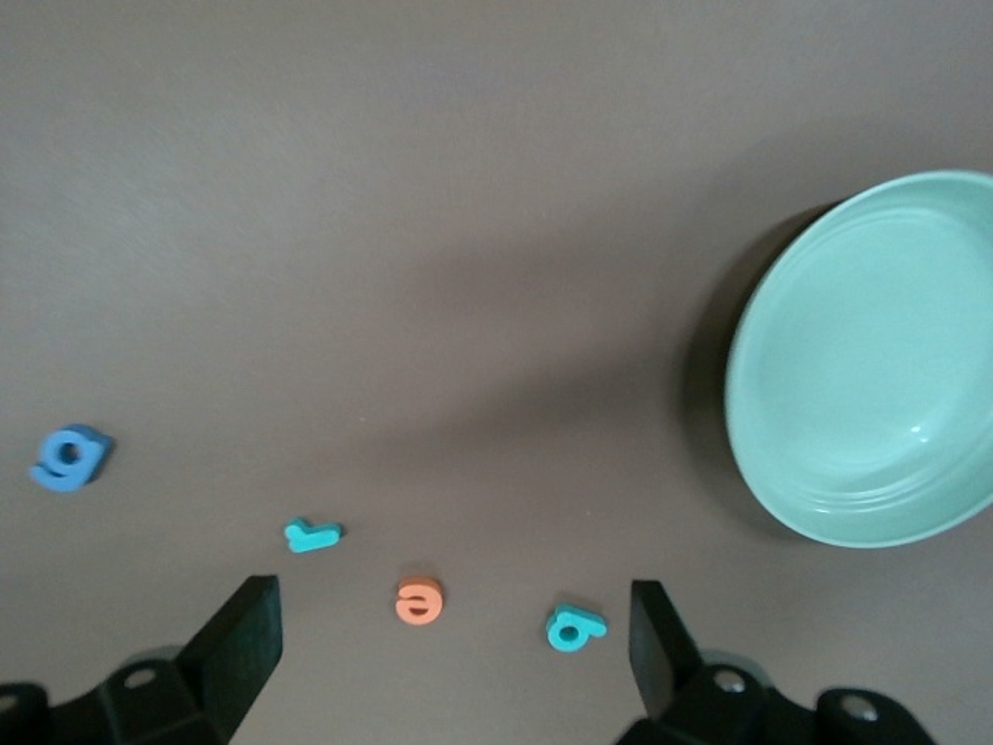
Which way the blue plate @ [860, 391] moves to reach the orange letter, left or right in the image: left.
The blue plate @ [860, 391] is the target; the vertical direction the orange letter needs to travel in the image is up.
